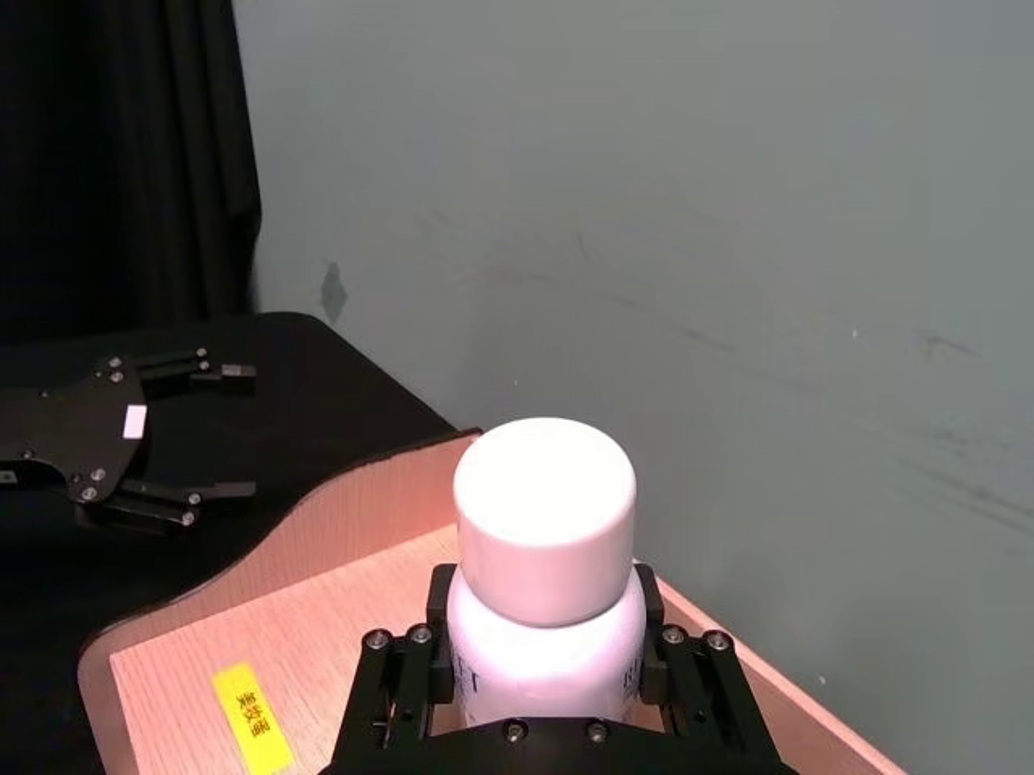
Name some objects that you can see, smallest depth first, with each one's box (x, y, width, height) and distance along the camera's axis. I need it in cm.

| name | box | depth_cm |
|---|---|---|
| light wooden tray | [79, 434, 823, 341] | 31.3 |
| black curtain | [0, 0, 260, 344] | 82.5 |

